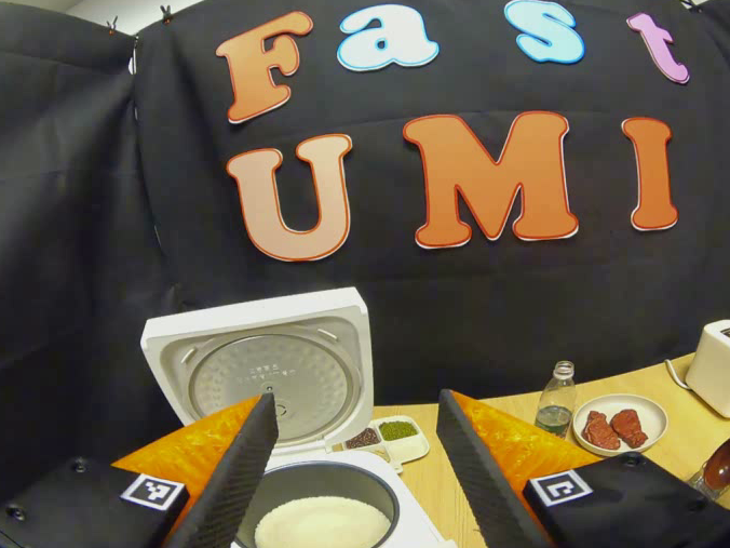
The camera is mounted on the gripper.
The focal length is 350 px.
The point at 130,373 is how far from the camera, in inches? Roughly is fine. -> Seen from the camera, the point at 130,373 lies at a depth of 28 in.
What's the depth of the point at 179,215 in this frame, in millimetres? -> The range from the camera to the point at 179,215 is 895 mm.
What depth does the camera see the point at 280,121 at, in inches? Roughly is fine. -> In camera coordinates, the point at 280,121 has a depth of 29 in.
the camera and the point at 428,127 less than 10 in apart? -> No.
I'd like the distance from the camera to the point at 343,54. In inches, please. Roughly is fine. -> From where the picture was taken, the point at 343,54 is about 25 in away.
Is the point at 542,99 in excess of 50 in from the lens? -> No.
